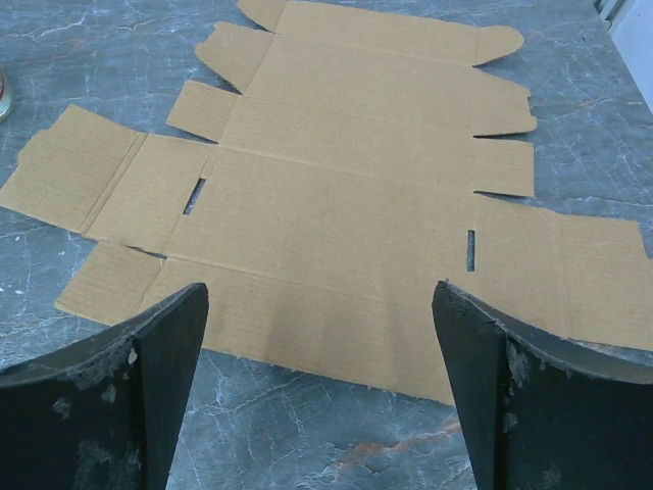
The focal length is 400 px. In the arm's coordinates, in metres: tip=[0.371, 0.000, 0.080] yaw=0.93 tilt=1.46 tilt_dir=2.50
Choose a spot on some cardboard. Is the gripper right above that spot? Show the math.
Cardboard: at (337, 206)
Going straight down, the gripper lands at: (312, 353)
Gap right in the image ≈ 0.015 m
Gap up in the image ≈ 0.094 m
Image right, in the arm's axes = (cos(yaw), sin(yaw)) = (cos(0.93), sin(0.93)) = (0.598, 0.802)
Image up, in the arm's axes = (-sin(yaw), cos(yaw)) = (-0.802, 0.598)
Move = gap right × image right + gap up × image up = 0.015 × (0.598, 0.802) + 0.094 × (-0.802, 0.598) = (-0.066, 0.068) m
Goal = tip + move = (0.371, 0.000) + (-0.066, 0.068) = (0.305, 0.068) m
Distance to move = √((-0.066)² + 0.068²) = 0.095 m
Lined up (within 0.02 m)? 0.095 ≥ 0.02, so no
